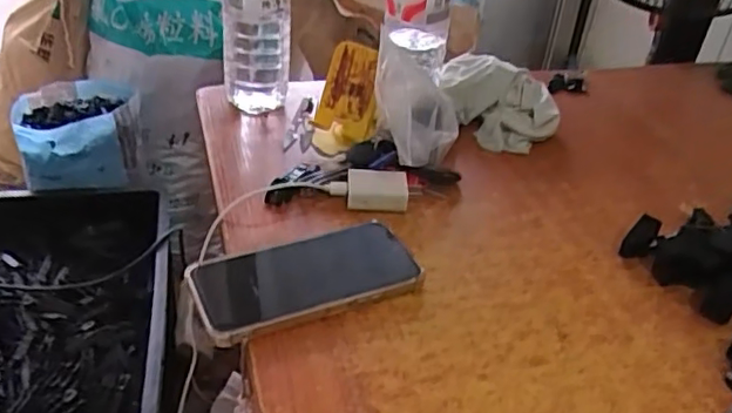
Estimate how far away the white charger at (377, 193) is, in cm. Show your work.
Edges: (346, 188), (408, 191)
Physical span: about 5.6 cm
Span in pixels = sqrt((408 - 346)^2 + (191 - 188)^2) = 62 px
Focal length: about 680 px
Distance = focal length * physical span / span in pixels = 680 * 5.6 / 62 = 61.4 cm
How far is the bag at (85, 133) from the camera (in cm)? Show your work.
Edges: (13, 134), (139, 135)
Physical span: about 21.1 cm
Span in pixels = sqrt((139 - 13)^2 + (135 - 134)^2) = 126 px
Distance = focal length * physical span / span in pixels = 680 * 21.1 / 126 = 113.9 cm
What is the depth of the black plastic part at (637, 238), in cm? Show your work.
Edges: (655, 217), (624, 258)
Physical span: about 4.3 cm
Span in pixels = sqrt((655 - 624)^2 + (258 - 217)^2) = 51 px
Distance = focal length * physical span / span in pixels = 680 * 4.3 / 51 = 57.3 cm
